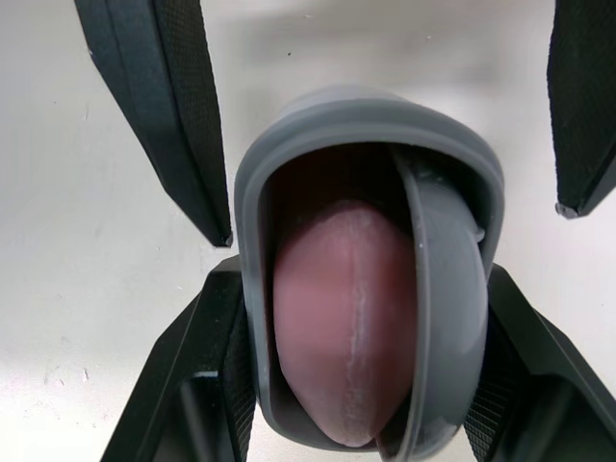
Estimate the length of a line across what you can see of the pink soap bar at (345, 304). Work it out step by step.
Physical span: about 4.0 cm
Edges: (342, 442), (348, 204)
Span in the image = sqrt((348 - 342)^2 + (442 - 204)^2) = 238 px
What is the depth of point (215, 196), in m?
0.066
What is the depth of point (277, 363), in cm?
6.8
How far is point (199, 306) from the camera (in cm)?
6.5
